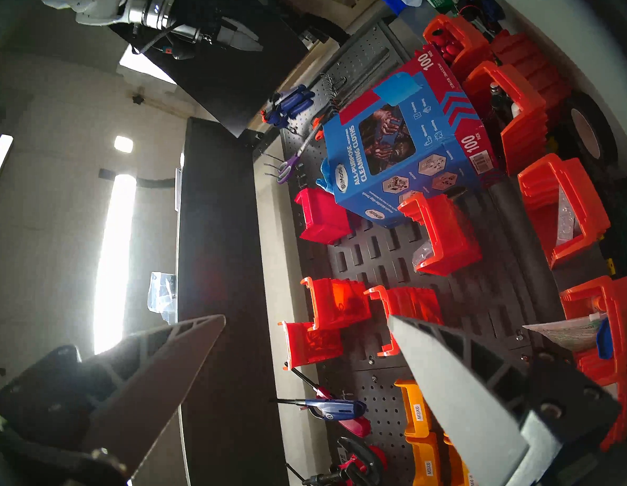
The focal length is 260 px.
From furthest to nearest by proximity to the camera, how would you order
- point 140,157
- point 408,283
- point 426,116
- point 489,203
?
1. point 140,157
2. point 408,283
3. point 489,203
4. point 426,116

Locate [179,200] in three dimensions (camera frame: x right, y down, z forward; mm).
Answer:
(-429, -139, 789)

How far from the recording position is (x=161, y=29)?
1.159 ft

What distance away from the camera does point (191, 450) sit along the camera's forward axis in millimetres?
531

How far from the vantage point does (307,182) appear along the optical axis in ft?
2.735

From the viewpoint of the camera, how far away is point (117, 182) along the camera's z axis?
0.828m

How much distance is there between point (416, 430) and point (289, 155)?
875 mm

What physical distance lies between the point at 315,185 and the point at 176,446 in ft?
6.065

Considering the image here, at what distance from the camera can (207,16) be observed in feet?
1.195

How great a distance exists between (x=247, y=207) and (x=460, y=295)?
0.774 metres

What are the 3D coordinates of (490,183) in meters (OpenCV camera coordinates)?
(0.308, -0.105, 0.421)

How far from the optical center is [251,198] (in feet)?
3.319

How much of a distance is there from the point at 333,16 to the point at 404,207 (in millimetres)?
987

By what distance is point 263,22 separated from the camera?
1.969 ft

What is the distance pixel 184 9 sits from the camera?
342mm

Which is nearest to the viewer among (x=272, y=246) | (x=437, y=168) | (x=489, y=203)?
(x=437, y=168)

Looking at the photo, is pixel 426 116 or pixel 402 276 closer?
pixel 426 116

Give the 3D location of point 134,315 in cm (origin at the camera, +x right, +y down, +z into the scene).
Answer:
(-125.7, 50.5, 162.8)

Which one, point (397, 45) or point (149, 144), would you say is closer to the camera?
point (397, 45)

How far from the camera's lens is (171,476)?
1.285 m

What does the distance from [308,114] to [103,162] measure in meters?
1.967

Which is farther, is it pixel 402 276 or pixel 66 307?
pixel 66 307
